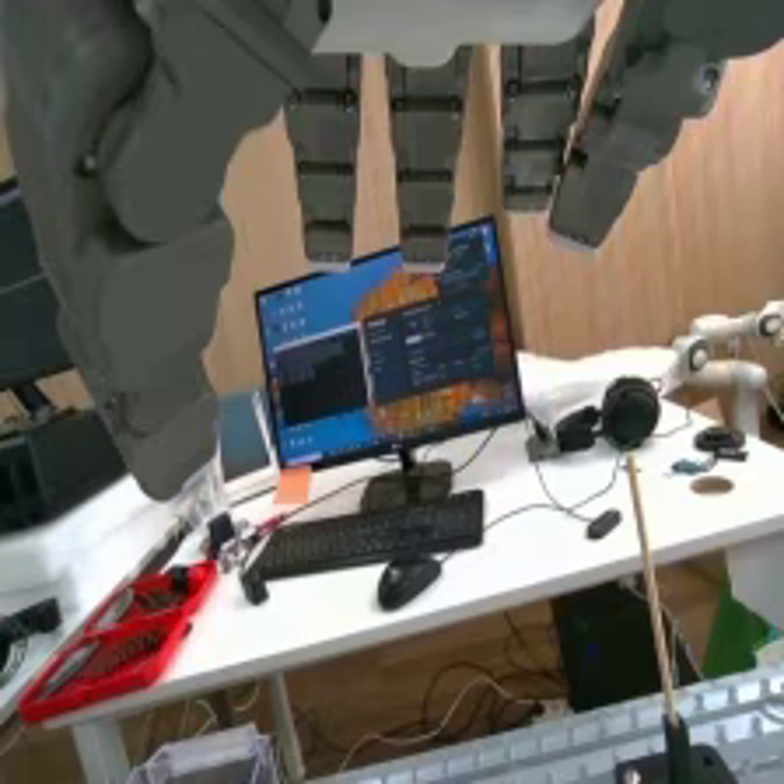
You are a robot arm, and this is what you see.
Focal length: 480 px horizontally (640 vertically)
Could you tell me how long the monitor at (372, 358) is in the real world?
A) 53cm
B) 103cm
A) 53cm
